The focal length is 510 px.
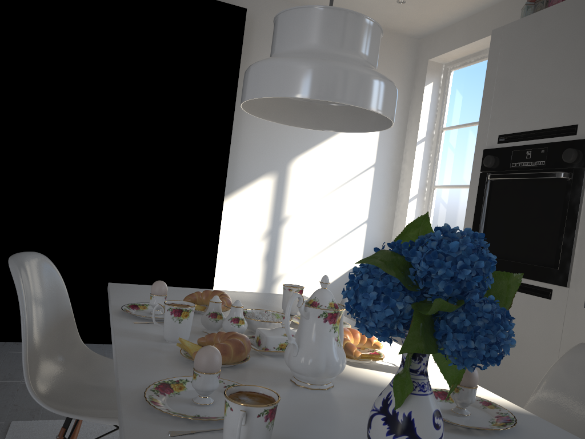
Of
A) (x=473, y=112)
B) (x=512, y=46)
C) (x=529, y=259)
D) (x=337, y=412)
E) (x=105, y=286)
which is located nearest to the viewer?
(x=337, y=412)

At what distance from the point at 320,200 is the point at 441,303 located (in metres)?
3.44

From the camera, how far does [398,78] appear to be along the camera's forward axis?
4166 millimetres

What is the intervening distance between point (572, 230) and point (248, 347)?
5.23ft

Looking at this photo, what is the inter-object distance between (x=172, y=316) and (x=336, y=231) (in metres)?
2.96

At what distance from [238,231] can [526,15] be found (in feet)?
7.50

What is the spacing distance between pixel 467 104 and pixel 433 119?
1.09 ft

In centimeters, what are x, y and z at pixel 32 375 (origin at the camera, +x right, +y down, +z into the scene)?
(-70, 37, 137)

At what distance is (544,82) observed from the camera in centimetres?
230

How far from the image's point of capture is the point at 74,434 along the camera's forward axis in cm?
161

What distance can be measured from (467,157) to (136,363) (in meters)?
3.30

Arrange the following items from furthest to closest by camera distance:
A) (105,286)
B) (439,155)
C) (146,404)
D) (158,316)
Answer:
1. (439,155)
2. (105,286)
3. (158,316)
4. (146,404)

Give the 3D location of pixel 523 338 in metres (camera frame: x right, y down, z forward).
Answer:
(1.03, 0.44, 2.26)

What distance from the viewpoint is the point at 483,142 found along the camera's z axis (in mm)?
2626

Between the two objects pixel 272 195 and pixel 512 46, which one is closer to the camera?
pixel 512 46

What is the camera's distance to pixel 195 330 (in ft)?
4.50

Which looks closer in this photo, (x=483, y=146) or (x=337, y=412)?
(x=337, y=412)

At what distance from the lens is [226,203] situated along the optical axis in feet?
12.3

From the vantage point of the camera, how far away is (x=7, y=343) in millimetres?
3117

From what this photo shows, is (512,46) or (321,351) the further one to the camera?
(512,46)

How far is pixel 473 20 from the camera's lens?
11.8 ft

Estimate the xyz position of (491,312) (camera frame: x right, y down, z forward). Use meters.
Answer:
(0.26, 0.10, 0.66)

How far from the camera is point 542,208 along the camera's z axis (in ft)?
7.34
